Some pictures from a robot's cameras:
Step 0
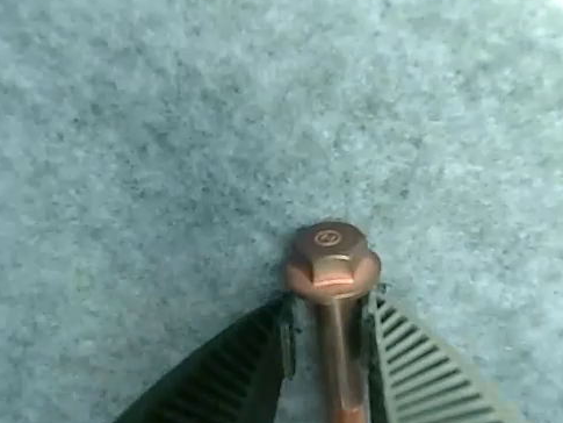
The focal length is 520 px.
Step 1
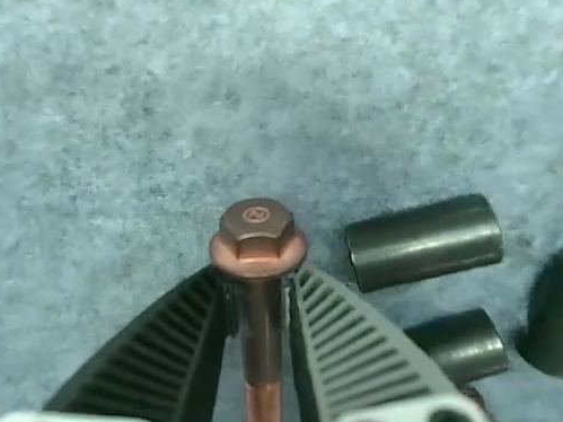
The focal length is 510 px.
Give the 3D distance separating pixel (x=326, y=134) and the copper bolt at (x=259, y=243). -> That's roughly 3.6cm.
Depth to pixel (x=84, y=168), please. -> 12.7cm.
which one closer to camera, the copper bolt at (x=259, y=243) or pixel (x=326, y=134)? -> The copper bolt at (x=259, y=243) is closer.
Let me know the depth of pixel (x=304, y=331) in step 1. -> Approximately 10.1cm.
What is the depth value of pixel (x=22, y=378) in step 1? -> It's 16.1cm away.
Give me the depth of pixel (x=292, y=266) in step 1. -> The depth is 10.5cm.
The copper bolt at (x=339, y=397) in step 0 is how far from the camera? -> Its depth is about 12.0cm.
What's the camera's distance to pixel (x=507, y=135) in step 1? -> It's about 12.0cm away.
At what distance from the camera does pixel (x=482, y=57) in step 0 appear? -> I'd estimate 10.0cm.
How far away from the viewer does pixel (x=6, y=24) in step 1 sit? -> I'd say 11.2cm.
